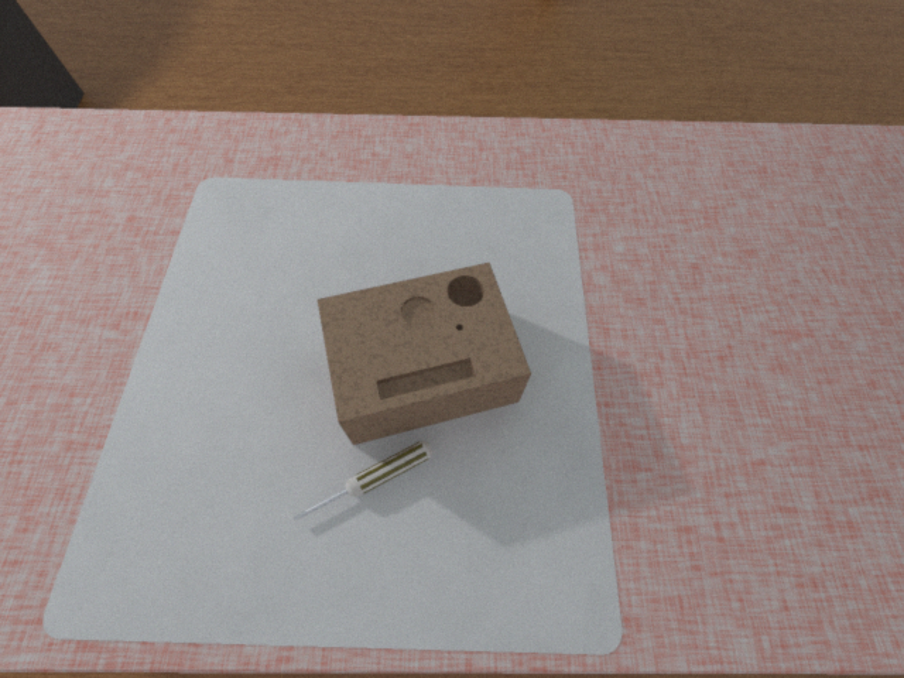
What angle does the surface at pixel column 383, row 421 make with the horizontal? 90°.
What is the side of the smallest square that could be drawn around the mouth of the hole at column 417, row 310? 0.03 m.
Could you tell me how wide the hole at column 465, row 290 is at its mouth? 0.03 m.
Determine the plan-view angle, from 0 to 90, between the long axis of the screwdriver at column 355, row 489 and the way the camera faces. 59°.
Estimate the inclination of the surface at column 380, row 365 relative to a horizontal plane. 0°.
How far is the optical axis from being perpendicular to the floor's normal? 63°.
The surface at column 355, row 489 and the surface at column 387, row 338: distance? 0.12 m.
